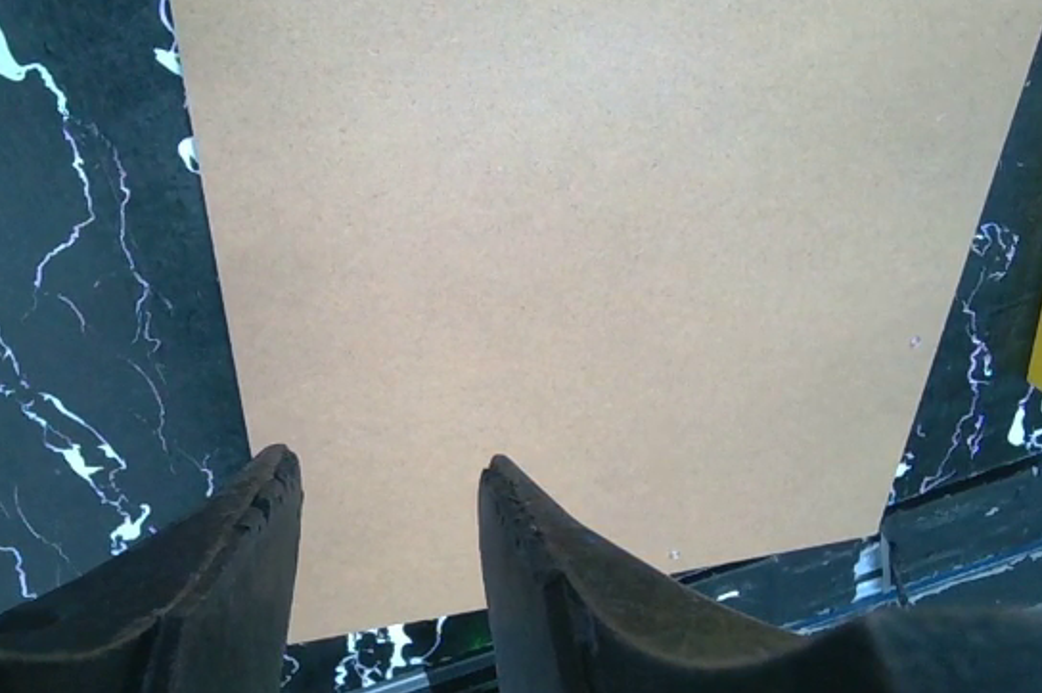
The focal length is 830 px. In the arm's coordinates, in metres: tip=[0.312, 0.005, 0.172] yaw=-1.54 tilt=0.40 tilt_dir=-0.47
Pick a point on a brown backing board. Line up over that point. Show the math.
Brown backing board: pixel (598, 184)
Spot straight below the gripper: (301, 193)
Offset right in the picture ≈ 0.105 m
Offset up in the picture ≈ -0.002 m
Picture right, in the arm's axes = (cos(yaw), sin(yaw)) = (cos(-1.54), sin(-1.54)) = (0.031, -1.000)
Picture up, in the arm's axes = (-sin(yaw), cos(yaw)) = (1.000, 0.031)
Move = offset right × picture right + offset up × picture up = 0.105 × (0.031, -1.000) + (-0.002) × (1.000, 0.031) = (0.001, -0.105) m
Goal = tip + move = (0.312, 0.005) + (0.001, -0.105) = (0.313, -0.100) m
Distance to move = √(0.001² + (-0.105)²) = 0.105 m
Already lined up (within 0.02 m)? 0.105 ≥ 0.02, so no
